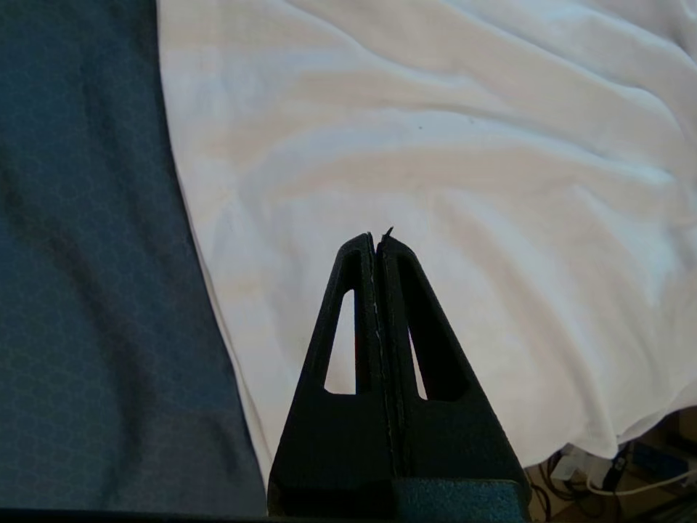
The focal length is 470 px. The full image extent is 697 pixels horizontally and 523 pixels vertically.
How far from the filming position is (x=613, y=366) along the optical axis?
41.1 cm

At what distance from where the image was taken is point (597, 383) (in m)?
0.395

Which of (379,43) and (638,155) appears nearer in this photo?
(379,43)

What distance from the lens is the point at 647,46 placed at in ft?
1.295

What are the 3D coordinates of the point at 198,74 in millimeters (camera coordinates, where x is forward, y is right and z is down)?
(212, -68, -85)

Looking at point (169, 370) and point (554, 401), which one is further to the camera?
point (554, 401)

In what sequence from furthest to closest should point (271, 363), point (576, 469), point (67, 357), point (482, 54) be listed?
point (576, 469), point (482, 54), point (271, 363), point (67, 357)

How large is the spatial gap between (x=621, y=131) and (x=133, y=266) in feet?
1.259

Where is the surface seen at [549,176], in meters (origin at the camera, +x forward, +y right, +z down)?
(0.344, 0.144, -0.061)

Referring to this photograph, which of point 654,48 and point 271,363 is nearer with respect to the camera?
point 271,363

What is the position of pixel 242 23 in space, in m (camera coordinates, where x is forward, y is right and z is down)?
(0.219, -0.050, -0.111)

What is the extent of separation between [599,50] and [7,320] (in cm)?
41.6

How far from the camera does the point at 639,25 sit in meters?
0.387

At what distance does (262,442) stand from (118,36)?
20.5 centimetres

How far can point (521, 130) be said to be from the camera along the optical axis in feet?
1.062

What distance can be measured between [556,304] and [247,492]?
0.257 meters

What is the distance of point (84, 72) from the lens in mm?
193

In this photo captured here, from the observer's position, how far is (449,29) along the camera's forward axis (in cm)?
28.2

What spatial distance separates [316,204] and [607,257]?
0.269 meters

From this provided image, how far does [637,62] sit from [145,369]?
42.9cm

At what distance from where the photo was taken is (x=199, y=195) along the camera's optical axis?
0.708ft

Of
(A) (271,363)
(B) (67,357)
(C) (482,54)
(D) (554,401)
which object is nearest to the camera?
(B) (67,357)

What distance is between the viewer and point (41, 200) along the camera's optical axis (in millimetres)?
184
